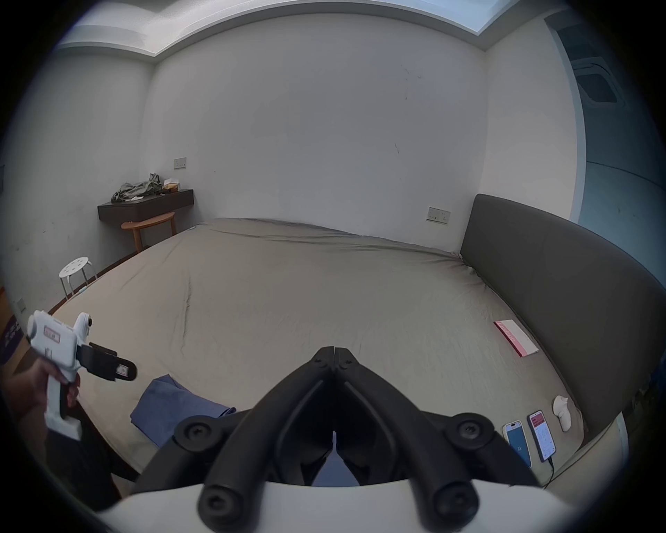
- Please determine how far apart the point at (226, 332) and the point at (248, 174) are. Use centimeters. Leave out the unit.
= 125.6
- how far away is the point at (471, 285) from the camera in this shot
Use centimeters. Leave out the unit.
= 90.0
- Compute the depth of the point at (370, 250) in camera coordinates. Use centimeters. Leave out the unit.
= 113.2
- Which one's further back, the point at (248, 174) or the point at (165, 302)?
= point at (248, 174)
- I'm trying to tell which is farther from the camera, the point at (226, 332) or the point at (432, 240).
= point at (432, 240)
- What's the distance to the point at (218, 157) from the camera position, in centimeters? Leave out the unit.
= 124.9
